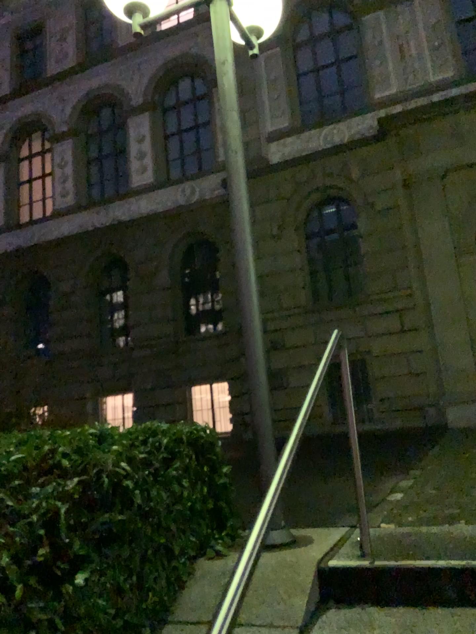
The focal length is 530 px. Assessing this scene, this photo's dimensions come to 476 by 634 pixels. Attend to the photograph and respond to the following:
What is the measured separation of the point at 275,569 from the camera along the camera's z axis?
7.31ft

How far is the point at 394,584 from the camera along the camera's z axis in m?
2.10

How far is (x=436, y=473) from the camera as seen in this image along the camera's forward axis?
3.84 meters

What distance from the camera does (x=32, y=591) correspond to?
1.76 metres

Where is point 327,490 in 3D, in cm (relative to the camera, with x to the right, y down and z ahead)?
(65, 130, 382)

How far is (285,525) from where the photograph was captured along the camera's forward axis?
3014 millimetres

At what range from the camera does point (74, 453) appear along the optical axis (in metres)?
2.31

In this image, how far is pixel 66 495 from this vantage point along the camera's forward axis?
2.03m

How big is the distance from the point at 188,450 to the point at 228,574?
65 centimetres

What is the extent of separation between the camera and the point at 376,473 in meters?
4.16

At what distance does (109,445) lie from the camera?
8.06 ft

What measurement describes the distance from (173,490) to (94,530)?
0.50m

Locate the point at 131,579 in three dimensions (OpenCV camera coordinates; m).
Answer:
(-0.40, 1.02, 2.01)

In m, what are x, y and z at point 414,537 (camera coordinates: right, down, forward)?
(0.80, 1.03, 2.40)
